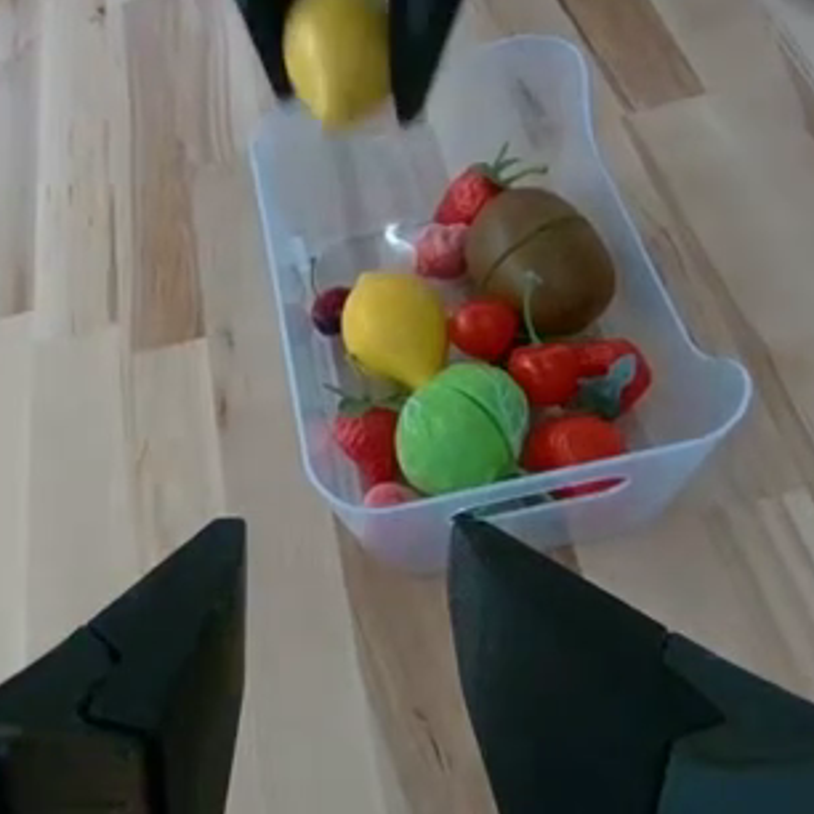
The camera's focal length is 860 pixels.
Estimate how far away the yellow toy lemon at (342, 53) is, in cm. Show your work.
Physical size ≈ 2.8 cm
Edge pixels: (286, 56), (387, 52)
Size in pixels = √((387 − 286)² + (56 − 52)²) = 101 px
Depth = focal length × physical size ÷ size in pixels = 860 × 2.8 ÷ 101 = 23.8 cm
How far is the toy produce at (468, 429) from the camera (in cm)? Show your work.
Physical size ≈ 4.4 cm
Edge pixels: (400, 429), (525, 429)
Size in pixels = 525 − 400 = 125 px
Depth = focal length × physical size ÷ size in pixels = 860 × 4.4 ÷ 125 = 30.3 cm
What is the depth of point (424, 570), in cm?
33.0
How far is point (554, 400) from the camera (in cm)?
31.6
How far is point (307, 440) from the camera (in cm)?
35.2
